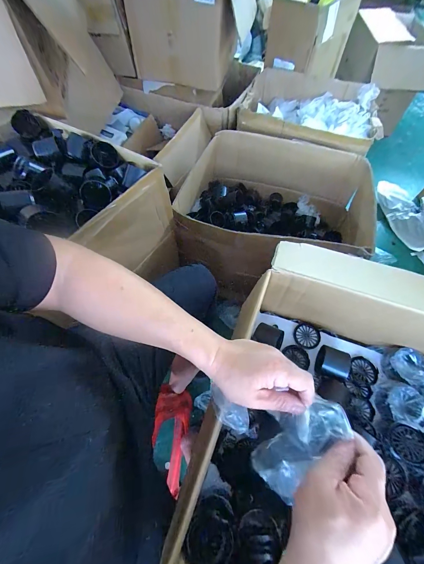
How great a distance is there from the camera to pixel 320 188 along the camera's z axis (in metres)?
0.995

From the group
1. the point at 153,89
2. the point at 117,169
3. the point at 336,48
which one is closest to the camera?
the point at 117,169

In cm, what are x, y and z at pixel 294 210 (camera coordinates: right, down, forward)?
(37.2, -32.0, 106.8)

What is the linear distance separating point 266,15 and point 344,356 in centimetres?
171.2

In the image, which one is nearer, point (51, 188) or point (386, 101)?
point (51, 188)

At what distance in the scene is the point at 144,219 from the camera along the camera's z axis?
0.593 meters

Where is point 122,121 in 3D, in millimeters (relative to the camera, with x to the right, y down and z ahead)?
(-411, -746, 1132)

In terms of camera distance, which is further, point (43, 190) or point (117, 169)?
point (117, 169)

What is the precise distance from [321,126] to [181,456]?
1356mm

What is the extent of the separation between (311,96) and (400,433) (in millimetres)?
1497

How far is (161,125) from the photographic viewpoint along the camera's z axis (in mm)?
1159

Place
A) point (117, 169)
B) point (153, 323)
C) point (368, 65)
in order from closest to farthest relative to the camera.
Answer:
point (153, 323) < point (117, 169) < point (368, 65)

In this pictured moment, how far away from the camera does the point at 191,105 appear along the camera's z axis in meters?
1.074

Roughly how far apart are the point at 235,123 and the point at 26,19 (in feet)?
2.660

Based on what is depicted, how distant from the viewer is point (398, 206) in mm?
1332

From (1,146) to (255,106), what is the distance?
41.38 inches

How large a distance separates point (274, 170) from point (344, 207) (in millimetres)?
333

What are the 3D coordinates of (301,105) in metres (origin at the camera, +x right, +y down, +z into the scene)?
(0.445, -0.871, 1.167)

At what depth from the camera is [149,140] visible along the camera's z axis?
119.0 cm

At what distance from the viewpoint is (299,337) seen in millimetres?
522

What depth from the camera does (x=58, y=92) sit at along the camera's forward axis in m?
0.663

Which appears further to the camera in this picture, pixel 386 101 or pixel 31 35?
pixel 386 101

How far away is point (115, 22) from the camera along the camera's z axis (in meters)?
0.954
